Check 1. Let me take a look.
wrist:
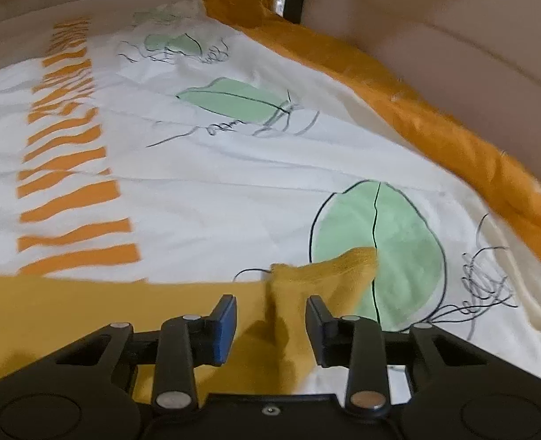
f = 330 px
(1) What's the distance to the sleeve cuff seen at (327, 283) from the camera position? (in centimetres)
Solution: roughly 21.0 centimeters
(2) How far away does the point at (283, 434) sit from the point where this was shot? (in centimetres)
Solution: roughly 4.9 centimeters
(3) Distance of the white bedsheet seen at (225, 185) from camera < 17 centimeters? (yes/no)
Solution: no
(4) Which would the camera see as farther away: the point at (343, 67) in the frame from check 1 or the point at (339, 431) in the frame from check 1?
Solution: the point at (343, 67) in the frame from check 1
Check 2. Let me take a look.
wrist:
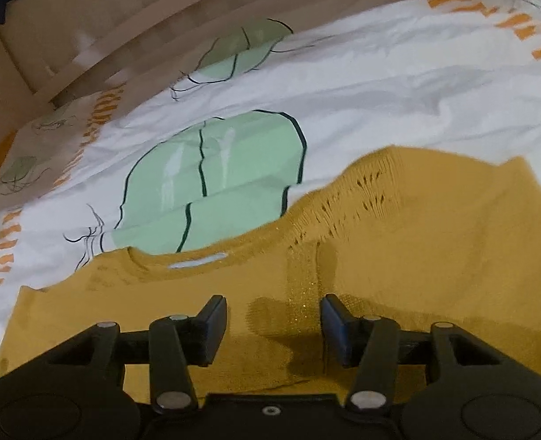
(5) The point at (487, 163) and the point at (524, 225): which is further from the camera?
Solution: the point at (487, 163)
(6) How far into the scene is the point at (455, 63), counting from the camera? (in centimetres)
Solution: roughly 25.7 centimeters
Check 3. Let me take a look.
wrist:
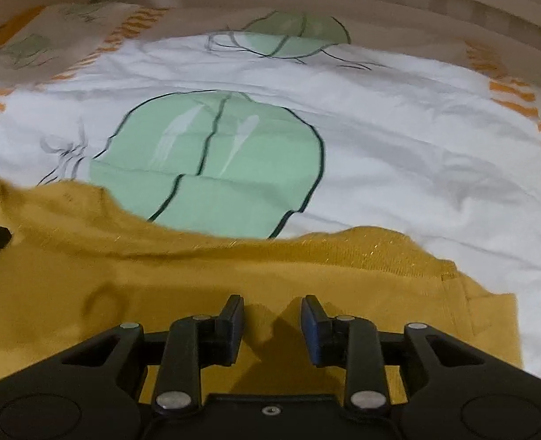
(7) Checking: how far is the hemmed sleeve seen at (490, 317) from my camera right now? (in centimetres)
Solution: roughly 14.8 centimeters
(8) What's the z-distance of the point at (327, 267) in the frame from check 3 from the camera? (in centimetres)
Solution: roughly 17.9 centimeters
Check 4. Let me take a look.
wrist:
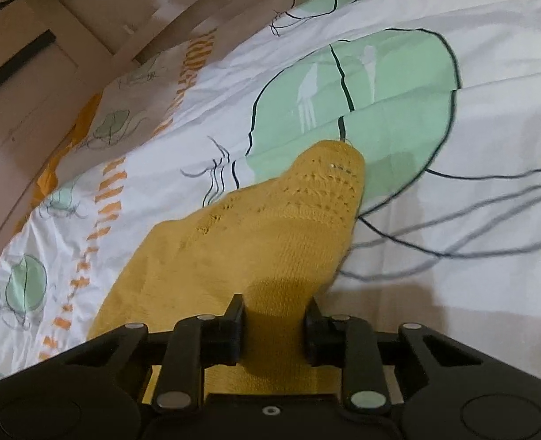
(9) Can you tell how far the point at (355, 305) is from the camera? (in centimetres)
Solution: roughly 16.1 centimeters
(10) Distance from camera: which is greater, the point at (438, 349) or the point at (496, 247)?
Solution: the point at (496, 247)
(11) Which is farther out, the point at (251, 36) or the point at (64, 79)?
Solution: the point at (64, 79)
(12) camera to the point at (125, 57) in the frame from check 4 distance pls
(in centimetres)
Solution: roughly 109.2 centimeters
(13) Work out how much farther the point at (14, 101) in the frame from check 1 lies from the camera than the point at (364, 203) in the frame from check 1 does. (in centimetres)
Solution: roughly 5.7 centimeters
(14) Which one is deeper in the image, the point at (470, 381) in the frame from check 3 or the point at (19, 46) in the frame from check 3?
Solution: the point at (19, 46) in the frame from check 3
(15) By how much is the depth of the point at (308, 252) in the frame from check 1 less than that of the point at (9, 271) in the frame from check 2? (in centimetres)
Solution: 16.9 centimeters
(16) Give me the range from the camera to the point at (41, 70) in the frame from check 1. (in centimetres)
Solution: roughly 43.7 centimeters
